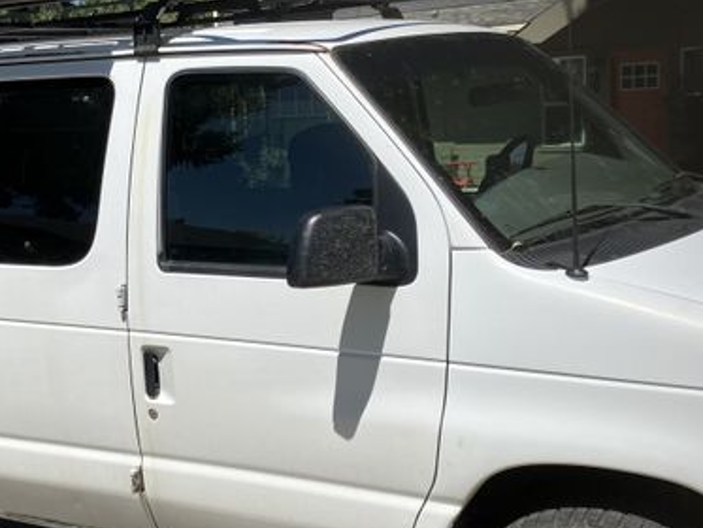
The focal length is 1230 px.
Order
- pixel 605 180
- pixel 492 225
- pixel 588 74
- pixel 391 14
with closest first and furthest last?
1. pixel 492 225
2. pixel 605 180
3. pixel 391 14
4. pixel 588 74

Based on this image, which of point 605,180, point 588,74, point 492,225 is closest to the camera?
point 492,225

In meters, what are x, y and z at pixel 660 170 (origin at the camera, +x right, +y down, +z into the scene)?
(1.10, -0.33, 4.54)

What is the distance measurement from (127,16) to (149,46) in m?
1.46

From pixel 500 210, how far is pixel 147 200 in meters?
1.12

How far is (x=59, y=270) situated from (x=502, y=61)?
66.1 inches

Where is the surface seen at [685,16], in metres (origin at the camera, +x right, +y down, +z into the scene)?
(5.65, -4.22, 21.79)

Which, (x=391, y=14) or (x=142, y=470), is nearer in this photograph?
(x=142, y=470)

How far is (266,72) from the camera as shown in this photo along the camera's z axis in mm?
3788

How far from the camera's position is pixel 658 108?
23826 millimetres

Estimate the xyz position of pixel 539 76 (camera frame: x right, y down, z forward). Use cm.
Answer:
(65, -66, 442)

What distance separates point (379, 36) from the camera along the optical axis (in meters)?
3.94

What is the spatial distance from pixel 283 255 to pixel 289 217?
0.12 metres

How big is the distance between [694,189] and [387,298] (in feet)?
4.92

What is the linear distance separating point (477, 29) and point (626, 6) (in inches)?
685

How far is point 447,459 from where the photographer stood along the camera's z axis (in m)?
3.43

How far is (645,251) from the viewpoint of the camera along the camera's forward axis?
3.51 m

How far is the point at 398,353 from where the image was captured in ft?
11.4

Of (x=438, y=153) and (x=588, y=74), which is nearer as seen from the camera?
(x=438, y=153)

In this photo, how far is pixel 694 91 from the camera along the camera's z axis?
22475 millimetres

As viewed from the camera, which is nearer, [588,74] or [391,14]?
[391,14]

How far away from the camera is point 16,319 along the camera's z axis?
13.6 feet

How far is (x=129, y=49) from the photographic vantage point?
4.04m
